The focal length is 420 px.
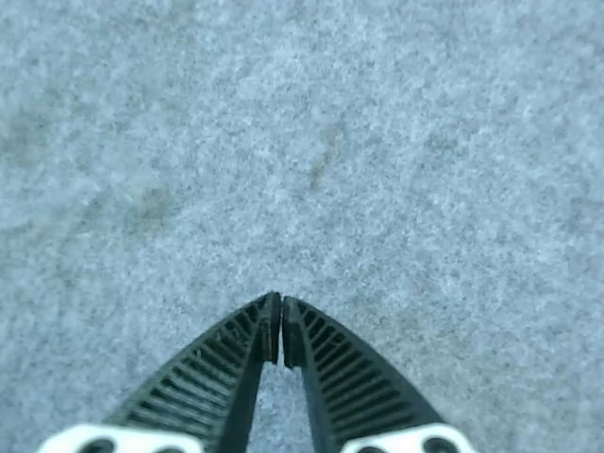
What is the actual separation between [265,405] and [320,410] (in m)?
0.056

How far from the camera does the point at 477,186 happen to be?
139mm

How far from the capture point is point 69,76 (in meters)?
0.156

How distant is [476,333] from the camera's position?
0.434ft

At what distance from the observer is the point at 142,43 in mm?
156

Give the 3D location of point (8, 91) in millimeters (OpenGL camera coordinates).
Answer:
(-112, 50, -156)

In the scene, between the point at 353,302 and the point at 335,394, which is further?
the point at 353,302

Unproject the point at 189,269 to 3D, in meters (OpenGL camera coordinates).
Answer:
(-0.041, -0.014, -0.142)

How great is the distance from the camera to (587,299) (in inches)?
5.18

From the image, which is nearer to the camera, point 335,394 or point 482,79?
point 335,394

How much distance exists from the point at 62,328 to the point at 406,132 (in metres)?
0.132

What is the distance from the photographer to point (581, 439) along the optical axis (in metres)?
0.124

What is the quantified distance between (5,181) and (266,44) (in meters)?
0.105

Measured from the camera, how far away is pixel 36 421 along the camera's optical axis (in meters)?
0.138

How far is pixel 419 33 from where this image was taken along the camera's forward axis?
14.9 centimetres

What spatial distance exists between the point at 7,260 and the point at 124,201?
0.045 meters

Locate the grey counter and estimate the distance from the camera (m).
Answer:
(395, 141), 0.144 m

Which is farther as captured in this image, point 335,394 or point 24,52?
point 24,52
